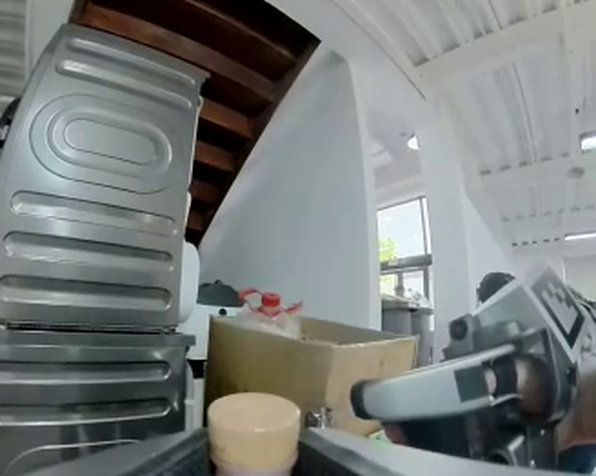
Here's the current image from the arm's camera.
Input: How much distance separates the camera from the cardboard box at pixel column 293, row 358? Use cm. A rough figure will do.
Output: It's about 64 centimeters away.
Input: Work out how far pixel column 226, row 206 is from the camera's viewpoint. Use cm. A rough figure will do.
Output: Somewhere near 227 centimeters.
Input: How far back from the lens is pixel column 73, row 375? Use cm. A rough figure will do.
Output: I'd say 41 centimeters.
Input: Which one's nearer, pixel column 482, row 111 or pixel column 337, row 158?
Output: pixel column 337, row 158
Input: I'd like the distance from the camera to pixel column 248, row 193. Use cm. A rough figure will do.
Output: About 210 centimeters.
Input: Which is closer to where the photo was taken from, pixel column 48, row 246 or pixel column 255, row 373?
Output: That would be pixel column 48, row 246.
